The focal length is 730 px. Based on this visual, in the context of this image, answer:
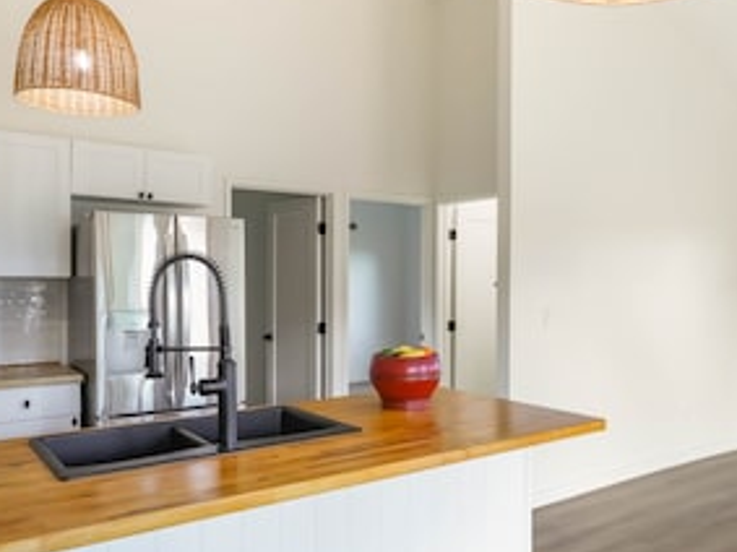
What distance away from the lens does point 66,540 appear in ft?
4.72

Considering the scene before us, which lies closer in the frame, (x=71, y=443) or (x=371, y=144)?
(x=71, y=443)

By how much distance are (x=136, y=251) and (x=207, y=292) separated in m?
0.41

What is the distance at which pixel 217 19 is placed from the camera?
494 centimetres

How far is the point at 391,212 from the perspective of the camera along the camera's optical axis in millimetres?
8718

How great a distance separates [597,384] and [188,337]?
2585 millimetres

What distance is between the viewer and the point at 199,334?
13.3 feet

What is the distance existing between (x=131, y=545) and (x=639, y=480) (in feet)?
12.7

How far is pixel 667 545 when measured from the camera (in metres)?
3.60

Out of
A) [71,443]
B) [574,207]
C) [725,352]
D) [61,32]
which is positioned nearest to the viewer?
[71,443]

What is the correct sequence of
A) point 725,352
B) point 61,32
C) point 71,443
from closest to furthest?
point 71,443
point 61,32
point 725,352

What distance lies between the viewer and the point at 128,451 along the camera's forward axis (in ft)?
7.29

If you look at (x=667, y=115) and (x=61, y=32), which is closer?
(x=61, y=32)

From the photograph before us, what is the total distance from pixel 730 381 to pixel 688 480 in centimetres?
120

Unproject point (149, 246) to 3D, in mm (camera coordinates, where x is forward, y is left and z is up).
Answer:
(3961, 1091, 143)

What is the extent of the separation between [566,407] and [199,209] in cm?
259

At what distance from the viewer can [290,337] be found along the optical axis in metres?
5.74

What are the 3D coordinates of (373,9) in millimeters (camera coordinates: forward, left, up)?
(5615, -72, 1975)

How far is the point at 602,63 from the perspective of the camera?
15.8 feet

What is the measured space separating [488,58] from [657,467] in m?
3.25

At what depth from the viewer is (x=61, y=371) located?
4.01 meters

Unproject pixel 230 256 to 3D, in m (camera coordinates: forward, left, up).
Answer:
(4.37, 0.76, 0.10)

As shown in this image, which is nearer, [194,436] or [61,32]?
[194,436]
